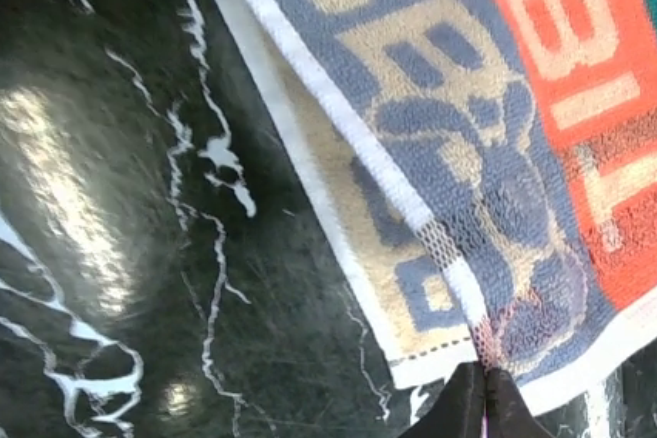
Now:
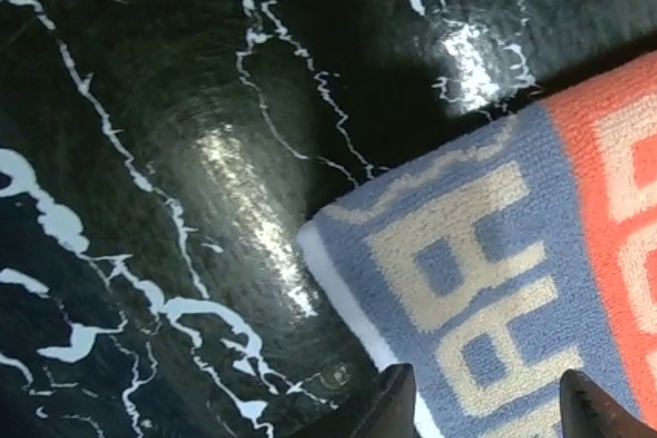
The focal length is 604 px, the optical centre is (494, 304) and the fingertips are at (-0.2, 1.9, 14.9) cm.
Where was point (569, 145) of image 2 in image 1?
out of view
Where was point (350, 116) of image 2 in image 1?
out of view
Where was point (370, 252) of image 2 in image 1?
out of view
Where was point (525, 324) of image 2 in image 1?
out of view
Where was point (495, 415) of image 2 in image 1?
[353, 12]
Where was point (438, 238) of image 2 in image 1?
out of view
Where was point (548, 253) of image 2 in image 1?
out of view
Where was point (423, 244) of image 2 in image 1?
out of view
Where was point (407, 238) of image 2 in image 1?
out of view
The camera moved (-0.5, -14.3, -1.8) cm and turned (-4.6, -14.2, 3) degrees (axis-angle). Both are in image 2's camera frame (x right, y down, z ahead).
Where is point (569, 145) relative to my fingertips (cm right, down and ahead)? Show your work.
Same point in image 1: out of view, so can't triangulate
Depth ≈ 15.5 cm
Right of the camera = (x − centre x) × depth / focal length = (569 − 494) × 15.5 / 604 = 1.9 cm
Down from the camera = (y − centre y) × depth / focal length = (145 − 304) × 15.5 / 604 = -4.1 cm
Offset = (right, down, depth) − fingertips = (1.9, -4.1, 15.5) − (-0.2, 1.9, 14.9) = (2.1, -6.0, 0.6) cm
Between the fingers? no
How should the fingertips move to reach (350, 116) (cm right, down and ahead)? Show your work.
Same point in image 1: out of view, so can't triangulate
Depth ≈ 15.1 cm
Right of the camera = (x − centre x) × depth / focal length = (350 − 494) × 15.1 / 604 = -3.6 cm
Down from the camera = (y − centre y) × depth / focal length = (116 − 304) × 15.1 / 604 = -4.7 cm
Offset = (right, down, depth) − fingertips = (-3.6, -4.7, 15.1) − (-0.2, 1.9, 14.9) = (-3.4, -6.6, 0.2) cm
Between the fingers? no
